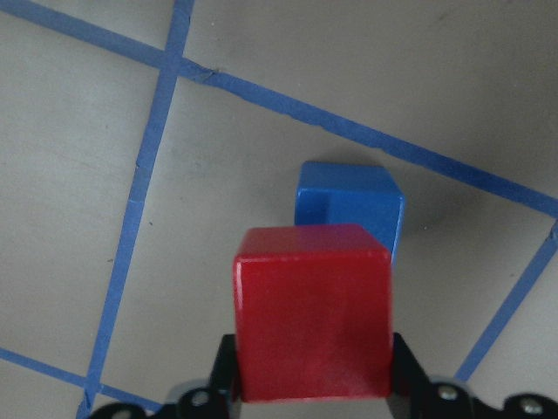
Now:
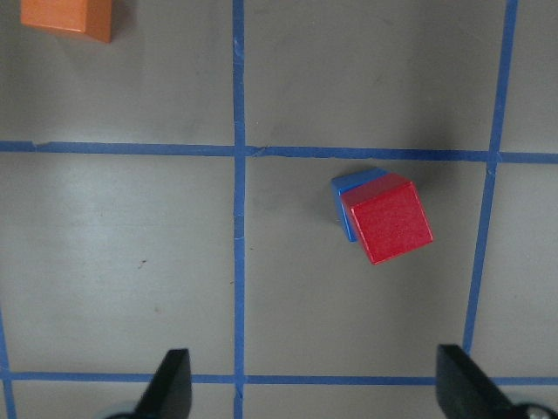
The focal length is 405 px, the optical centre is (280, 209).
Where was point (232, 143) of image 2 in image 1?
[161, 45]
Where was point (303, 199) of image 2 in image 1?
[252, 177]
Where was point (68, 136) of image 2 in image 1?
out of view
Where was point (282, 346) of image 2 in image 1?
[161, 366]
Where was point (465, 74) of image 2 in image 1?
out of view
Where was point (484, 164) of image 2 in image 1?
[551, 221]
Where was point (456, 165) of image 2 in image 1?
[507, 206]
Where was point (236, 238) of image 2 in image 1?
[132, 200]
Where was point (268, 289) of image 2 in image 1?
[161, 287]
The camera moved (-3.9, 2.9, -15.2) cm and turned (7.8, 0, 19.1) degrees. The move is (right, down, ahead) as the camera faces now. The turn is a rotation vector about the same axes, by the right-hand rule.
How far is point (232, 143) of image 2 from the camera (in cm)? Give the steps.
Same point in image 1: (161, 45)
Lens distortion: small
Corrected for the turn = (161, 45) rotated by (-7.8, 0, -19.1) degrees = (129, 151)
Parallax in x = 129 - 232 = -103 px
Pixels from centre = 129 - 280 = -151 px
Depth = (focal length * move right - pixels from centre * move ahead) / parallax = (405 * (-3.9) - (-151) * (-15.2)) / (-103) = (-1579.5 - 2295.2) / (-103) = -3874.7 / (-103) = 37.6 cm
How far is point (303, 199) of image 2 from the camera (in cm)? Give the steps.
Same point in image 1: (252, 177)
Lens distortion: small
Corrected for the turn = (252, 177) rotated by (-7.8, 0, -19.1) degrees = (252, 242)
Parallax in x = 252 - 303 = -51 px
Pixels from centre = 252 - 280 = -28 px
Depth = (focal length * move right - pixels from centre * move ahead) / parallax = (405 * (-3.9) - (-28) * (-15.2)) / (-51) = (-1579.5 - 425.6) / (-51) = -2005.1 / (-51) = 39.3 cm
